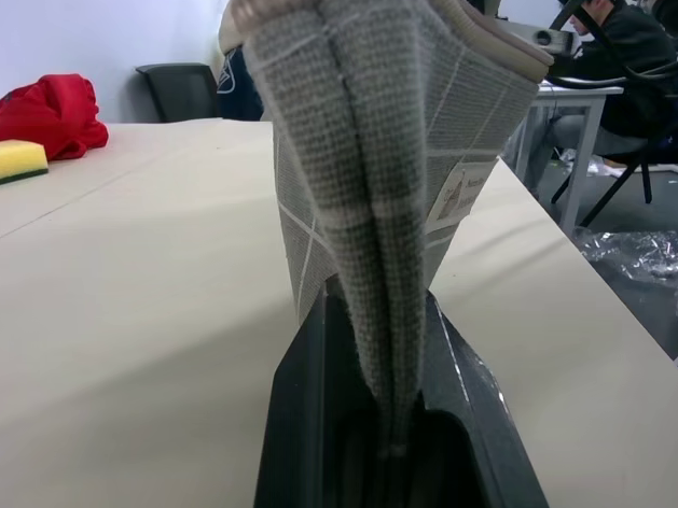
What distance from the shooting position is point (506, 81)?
0.11m

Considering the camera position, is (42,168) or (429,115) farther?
(42,168)

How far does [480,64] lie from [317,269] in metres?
0.06

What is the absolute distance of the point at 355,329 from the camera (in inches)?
2.54

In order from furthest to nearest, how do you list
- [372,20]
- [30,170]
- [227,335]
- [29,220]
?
[30,170] → [29,220] → [227,335] → [372,20]

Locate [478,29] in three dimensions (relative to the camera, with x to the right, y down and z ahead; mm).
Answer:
(28, -46, 86)

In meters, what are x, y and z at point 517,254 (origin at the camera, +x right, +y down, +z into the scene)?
(0.113, 0.000, 0.268)

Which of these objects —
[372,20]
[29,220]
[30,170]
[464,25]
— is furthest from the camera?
[30,170]

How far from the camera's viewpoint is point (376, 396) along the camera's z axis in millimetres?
62

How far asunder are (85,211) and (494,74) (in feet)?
1.16

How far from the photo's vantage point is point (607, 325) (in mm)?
203

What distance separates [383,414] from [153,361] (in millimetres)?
143

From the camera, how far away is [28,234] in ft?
1.00

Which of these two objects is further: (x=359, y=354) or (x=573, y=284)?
(x=573, y=284)

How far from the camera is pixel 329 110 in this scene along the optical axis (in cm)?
6.1

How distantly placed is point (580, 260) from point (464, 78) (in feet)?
0.70

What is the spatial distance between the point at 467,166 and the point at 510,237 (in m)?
0.19

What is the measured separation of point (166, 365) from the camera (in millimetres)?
174

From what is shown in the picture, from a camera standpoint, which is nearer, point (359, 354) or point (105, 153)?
point (359, 354)

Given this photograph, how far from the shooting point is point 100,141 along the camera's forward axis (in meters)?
0.55

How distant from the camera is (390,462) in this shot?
0.208ft

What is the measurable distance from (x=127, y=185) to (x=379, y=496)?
0.44 meters

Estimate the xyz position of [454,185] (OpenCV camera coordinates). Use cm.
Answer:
(3.4, -2.0, 12.6)
